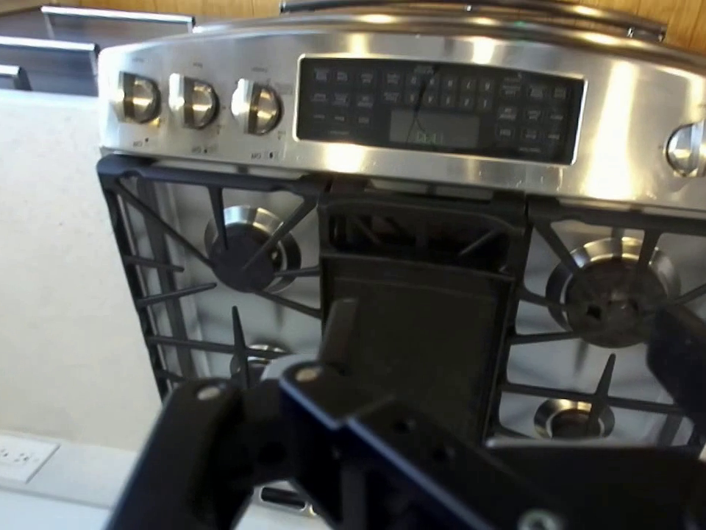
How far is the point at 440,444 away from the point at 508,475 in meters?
0.01

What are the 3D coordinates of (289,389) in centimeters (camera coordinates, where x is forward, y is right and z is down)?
(11.4, -1.3, 2.6)

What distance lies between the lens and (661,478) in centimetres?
8.6

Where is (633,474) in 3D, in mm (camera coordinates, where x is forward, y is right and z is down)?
(87, 47, 35)

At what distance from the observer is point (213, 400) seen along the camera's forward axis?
0.11 m

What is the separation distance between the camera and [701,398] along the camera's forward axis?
0.417ft

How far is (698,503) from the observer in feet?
0.23

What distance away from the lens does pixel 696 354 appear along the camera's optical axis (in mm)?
129

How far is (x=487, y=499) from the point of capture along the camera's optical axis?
73 mm

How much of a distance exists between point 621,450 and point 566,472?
0.045 ft

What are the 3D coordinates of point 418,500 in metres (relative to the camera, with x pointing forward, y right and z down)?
(0.080, 0.010, 0.035)

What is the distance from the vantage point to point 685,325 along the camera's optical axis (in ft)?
0.45

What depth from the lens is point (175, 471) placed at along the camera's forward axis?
0.09 m

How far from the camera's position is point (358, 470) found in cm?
9.3
